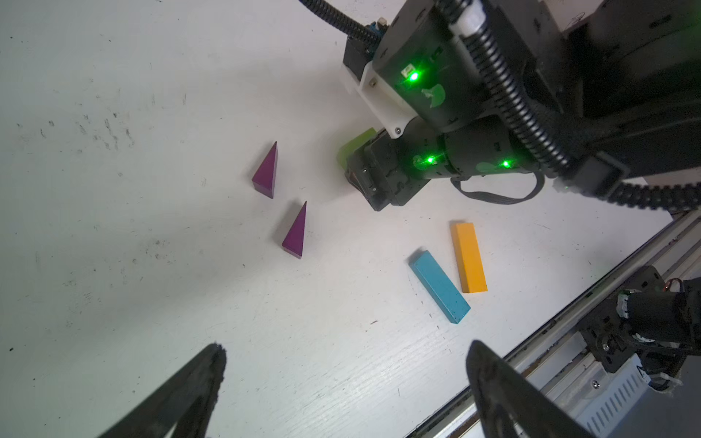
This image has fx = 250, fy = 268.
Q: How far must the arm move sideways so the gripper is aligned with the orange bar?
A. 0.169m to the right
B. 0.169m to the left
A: A
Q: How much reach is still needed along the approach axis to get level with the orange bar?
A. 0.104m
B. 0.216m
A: B
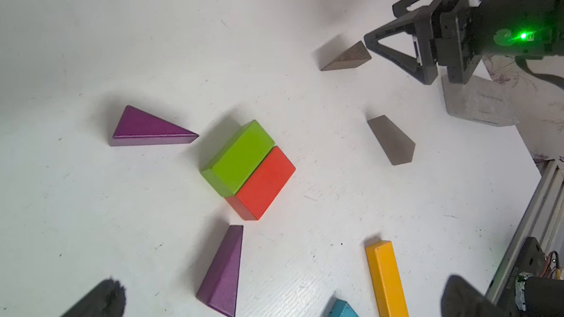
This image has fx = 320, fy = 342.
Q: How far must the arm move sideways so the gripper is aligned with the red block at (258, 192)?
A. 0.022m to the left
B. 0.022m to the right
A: A
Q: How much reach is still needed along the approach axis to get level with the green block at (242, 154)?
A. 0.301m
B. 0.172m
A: B
